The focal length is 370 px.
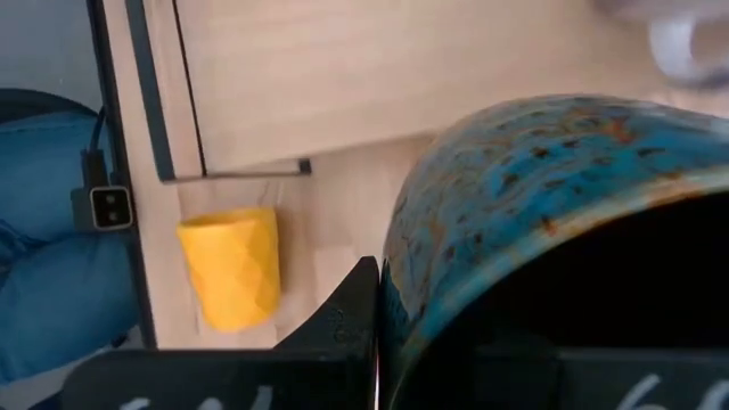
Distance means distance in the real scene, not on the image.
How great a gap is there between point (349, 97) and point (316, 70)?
0.025 metres

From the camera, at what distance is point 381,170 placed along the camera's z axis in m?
0.356

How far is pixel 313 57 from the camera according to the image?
0.684 feet

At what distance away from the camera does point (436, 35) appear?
0.192 m

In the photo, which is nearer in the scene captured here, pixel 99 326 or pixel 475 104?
pixel 475 104

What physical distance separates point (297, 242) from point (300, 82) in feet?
0.655

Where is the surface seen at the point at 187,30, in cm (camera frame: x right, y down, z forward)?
(-10.6, -10.6, 22.2)

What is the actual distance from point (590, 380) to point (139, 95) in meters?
0.465

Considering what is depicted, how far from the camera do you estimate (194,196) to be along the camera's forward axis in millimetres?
393

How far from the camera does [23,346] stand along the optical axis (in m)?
0.563

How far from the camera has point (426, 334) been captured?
2.40 inches

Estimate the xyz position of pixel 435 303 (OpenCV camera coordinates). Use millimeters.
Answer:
(12, 16, 61)

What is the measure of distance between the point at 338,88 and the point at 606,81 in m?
0.140

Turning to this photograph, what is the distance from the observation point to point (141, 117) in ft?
1.301

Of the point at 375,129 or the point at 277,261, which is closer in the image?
the point at 375,129

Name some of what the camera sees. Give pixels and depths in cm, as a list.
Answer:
- dark brown-black mug (547,216): 5.6 cm

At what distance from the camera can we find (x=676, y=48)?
182mm

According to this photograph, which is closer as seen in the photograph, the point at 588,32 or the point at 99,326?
the point at 588,32
